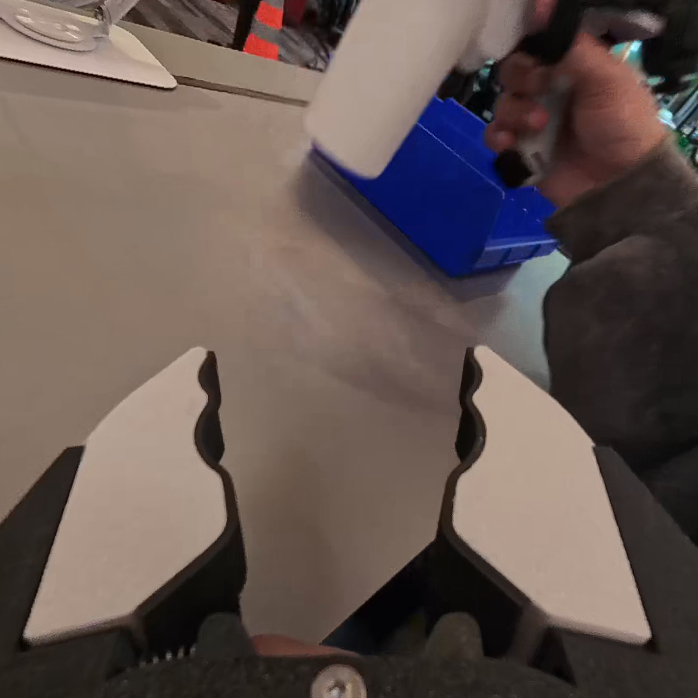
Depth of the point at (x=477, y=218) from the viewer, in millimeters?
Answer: 451mm
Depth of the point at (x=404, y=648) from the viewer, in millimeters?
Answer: 214mm
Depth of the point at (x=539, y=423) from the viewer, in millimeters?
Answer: 94mm
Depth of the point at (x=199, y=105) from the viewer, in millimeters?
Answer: 550mm
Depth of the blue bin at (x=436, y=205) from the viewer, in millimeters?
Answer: 482mm
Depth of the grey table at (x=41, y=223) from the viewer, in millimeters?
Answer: 302mm
